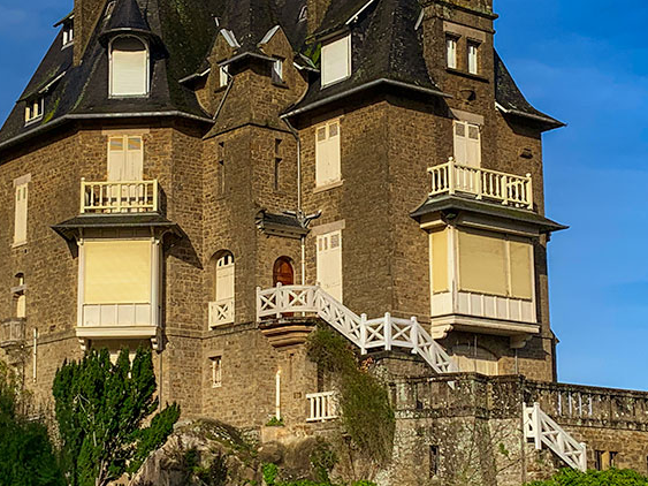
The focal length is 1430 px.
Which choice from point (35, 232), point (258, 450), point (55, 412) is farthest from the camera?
point (35, 232)

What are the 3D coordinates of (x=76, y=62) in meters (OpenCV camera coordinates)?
(-7.13, -5.19, 40.86)

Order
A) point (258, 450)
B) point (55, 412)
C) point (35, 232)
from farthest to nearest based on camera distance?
point (35, 232), point (258, 450), point (55, 412)

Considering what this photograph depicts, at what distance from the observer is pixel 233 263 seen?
3765 centimetres

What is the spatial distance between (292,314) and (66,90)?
10.6 meters

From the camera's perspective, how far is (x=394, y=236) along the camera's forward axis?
35.1m

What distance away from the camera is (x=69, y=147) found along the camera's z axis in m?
39.1

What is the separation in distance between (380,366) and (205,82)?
1147cm

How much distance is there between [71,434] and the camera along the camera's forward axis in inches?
1064

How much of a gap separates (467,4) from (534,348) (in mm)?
9214

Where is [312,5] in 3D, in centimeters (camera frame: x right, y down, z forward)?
(-32, -663, 3986)

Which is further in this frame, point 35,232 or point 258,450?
point 35,232

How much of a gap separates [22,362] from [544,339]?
47.0ft

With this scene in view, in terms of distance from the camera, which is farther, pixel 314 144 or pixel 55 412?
pixel 314 144

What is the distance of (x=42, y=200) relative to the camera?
40243 millimetres

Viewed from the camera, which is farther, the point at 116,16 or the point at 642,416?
the point at 116,16

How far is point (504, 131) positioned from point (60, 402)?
52.3ft

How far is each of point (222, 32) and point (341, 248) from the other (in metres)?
7.33

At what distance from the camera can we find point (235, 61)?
37.8 metres

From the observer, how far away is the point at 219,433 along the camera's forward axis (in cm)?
3360

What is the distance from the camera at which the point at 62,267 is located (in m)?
38.7

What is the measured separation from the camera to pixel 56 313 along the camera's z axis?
38.5m

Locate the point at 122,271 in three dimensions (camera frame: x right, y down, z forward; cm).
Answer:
(-530, 74, 3739)
